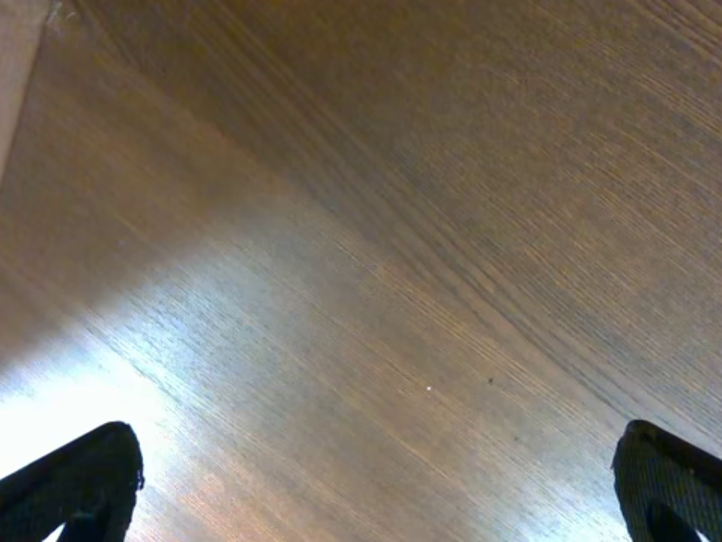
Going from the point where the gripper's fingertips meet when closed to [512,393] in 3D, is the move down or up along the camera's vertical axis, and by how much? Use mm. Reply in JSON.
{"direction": "down", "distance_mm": 39}

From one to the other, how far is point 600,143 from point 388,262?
0.130 m

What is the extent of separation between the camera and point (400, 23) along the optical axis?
10.00 inches

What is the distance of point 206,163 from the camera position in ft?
1.036

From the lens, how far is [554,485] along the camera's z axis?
0.293m

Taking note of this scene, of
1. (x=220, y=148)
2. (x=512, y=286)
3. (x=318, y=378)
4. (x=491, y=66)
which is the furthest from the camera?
(x=318, y=378)

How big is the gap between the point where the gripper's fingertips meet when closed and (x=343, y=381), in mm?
233

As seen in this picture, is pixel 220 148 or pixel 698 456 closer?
pixel 698 456

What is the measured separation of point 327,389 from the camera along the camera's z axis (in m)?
0.330

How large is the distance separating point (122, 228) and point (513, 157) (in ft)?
0.887

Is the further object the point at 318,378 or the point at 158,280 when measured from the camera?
the point at 158,280

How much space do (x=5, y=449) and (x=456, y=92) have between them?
1.723 ft

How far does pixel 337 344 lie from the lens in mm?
318

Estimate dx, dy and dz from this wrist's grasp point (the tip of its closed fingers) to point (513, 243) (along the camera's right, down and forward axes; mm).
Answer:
(80, -49, 169)

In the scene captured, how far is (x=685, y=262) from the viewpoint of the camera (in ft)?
0.779

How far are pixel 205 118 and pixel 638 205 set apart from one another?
254mm

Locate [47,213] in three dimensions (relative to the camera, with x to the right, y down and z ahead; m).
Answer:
(-0.235, -0.043, 0.375)

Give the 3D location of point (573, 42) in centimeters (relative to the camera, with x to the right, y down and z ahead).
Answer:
(10.3, -11.0, 23.0)

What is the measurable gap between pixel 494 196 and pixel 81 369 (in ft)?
1.170

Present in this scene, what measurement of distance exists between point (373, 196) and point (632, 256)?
0.143 m

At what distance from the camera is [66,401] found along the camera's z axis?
0.428m

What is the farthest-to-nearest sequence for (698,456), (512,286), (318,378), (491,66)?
(318,378), (512,286), (491,66), (698,456)

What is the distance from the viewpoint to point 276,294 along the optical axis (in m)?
0.324

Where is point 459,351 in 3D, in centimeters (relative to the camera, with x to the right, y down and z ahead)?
(5.9, 4.8, 29.1)

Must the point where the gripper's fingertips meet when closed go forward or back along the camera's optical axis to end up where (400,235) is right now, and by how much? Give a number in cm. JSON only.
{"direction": "forward", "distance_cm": 18.9}

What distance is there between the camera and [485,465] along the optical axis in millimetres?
306
